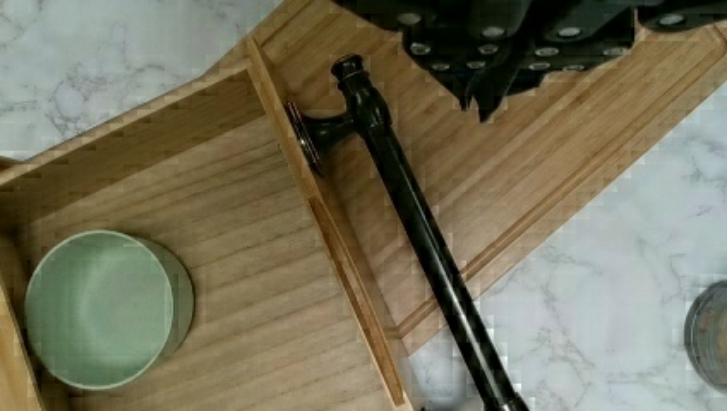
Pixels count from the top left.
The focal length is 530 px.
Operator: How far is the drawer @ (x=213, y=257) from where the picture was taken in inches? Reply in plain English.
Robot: It's 16.8 inches away.
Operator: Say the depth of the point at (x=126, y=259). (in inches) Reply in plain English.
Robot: About 16.9 inches.
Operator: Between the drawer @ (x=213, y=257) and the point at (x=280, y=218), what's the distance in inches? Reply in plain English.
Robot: 2.5 inches or so.
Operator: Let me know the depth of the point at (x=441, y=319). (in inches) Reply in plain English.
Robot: Looks like 16.5 inches.
